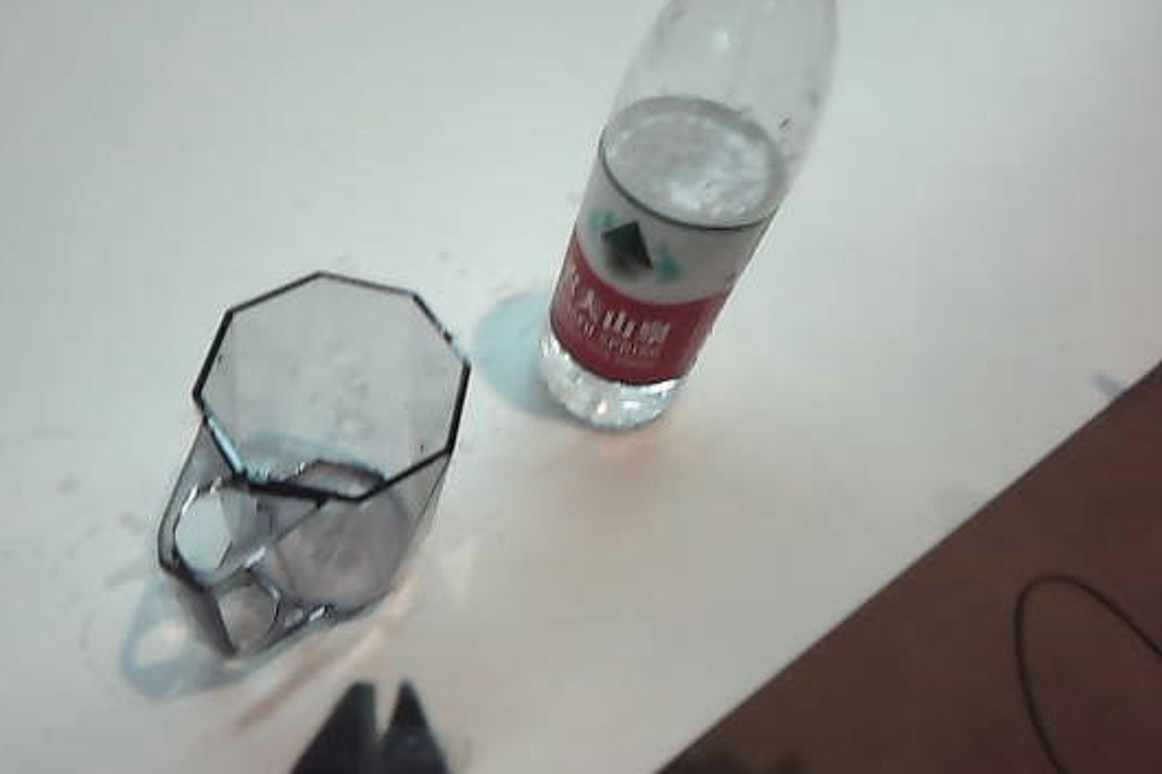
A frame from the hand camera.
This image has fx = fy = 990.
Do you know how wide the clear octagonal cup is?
about 7.5cm
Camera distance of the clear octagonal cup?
about 37.3cm
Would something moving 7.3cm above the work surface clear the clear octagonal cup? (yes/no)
no
